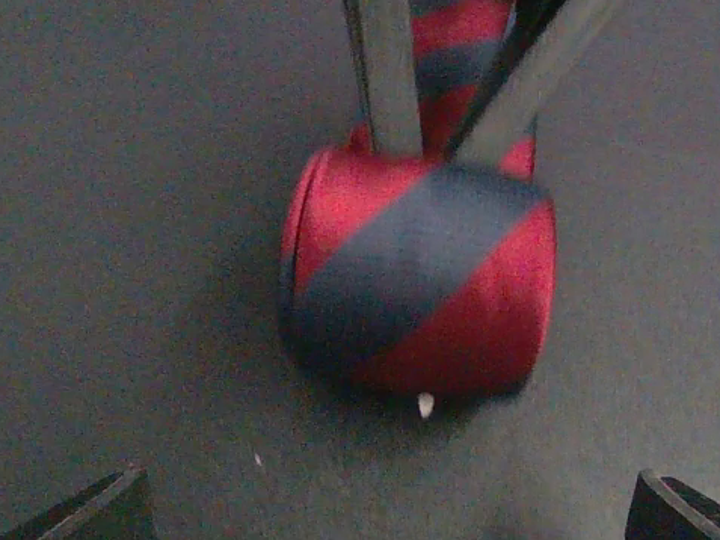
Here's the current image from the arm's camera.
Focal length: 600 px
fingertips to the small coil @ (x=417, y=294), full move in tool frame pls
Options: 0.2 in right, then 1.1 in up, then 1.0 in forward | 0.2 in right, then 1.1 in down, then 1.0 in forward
0.2 in right, then 1.1 in up, then 1.0 in forward
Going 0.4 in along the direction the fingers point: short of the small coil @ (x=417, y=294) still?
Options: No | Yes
Yes
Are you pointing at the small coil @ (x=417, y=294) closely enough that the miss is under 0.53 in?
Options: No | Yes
No
